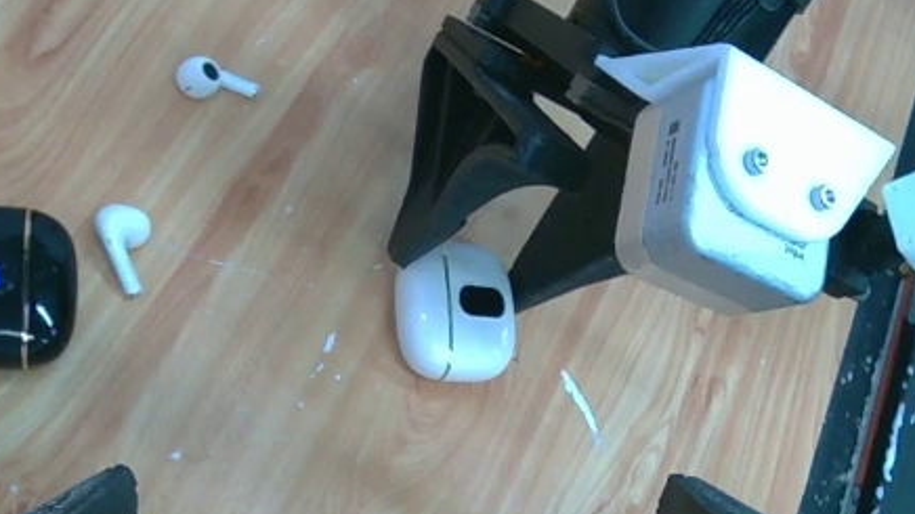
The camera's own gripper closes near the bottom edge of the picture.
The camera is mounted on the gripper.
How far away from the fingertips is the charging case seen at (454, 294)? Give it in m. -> ~0.190 metres.
